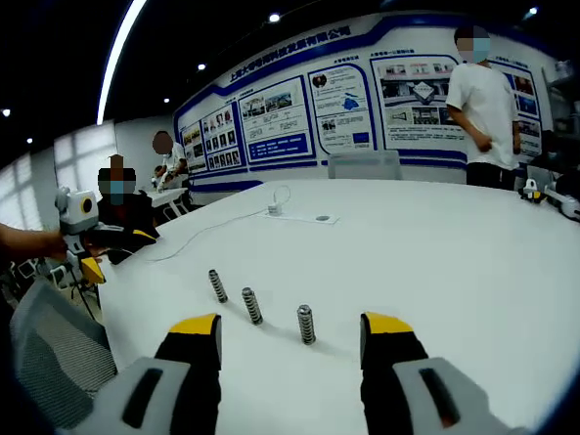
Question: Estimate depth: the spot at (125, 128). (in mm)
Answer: 3085mm.

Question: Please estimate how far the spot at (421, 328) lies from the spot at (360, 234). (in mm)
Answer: 289mm.

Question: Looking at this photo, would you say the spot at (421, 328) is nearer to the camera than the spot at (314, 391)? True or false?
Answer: False.

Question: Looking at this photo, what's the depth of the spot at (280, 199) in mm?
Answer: 872mm.

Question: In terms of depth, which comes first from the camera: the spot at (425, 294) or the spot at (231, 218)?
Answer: The spot at (425, 294).

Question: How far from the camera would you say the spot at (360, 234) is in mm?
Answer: 459mm.

